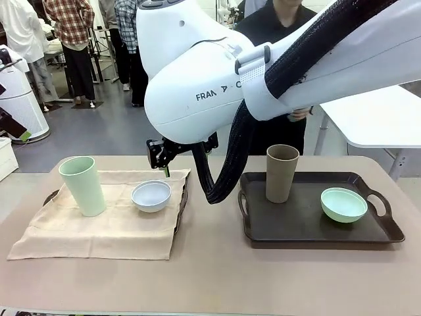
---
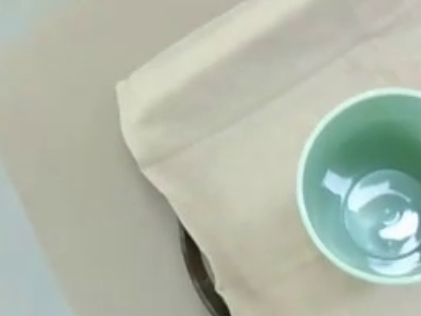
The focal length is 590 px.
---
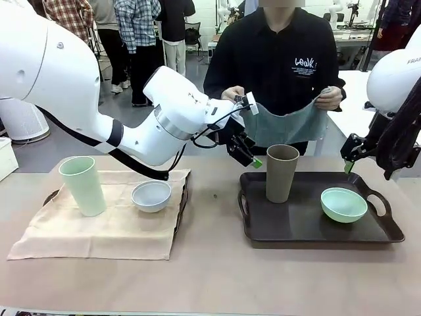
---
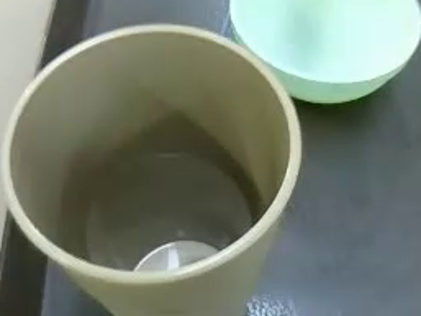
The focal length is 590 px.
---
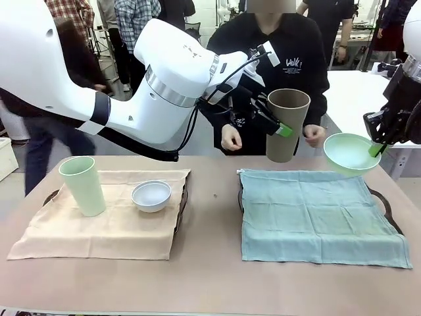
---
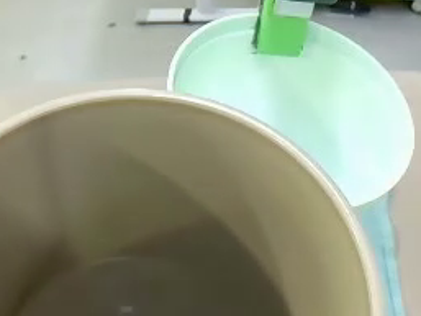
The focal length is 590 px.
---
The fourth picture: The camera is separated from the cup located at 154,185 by 27 cm.
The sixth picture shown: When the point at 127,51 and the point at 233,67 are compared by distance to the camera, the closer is the point at 233,67.
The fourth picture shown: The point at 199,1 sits 42 cm from the camera.
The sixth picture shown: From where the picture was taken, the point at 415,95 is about 61 cm away.
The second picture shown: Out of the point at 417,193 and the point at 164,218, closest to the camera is the point at 417,193.
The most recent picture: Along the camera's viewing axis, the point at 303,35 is 29 cm out.
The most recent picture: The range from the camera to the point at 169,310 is 16 cm.
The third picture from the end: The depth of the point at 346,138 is 36 cm.
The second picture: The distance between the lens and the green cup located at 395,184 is 39 cm.
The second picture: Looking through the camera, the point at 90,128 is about 49 cm away.
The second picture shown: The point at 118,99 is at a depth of 48 cm.
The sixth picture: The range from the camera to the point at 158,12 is 210 cm.
